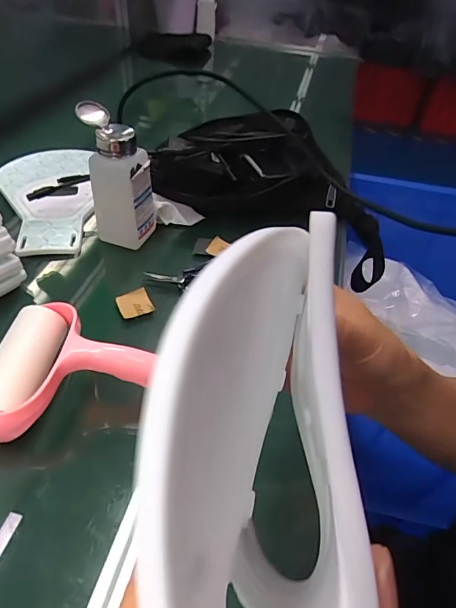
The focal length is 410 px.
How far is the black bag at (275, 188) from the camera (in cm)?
56.8
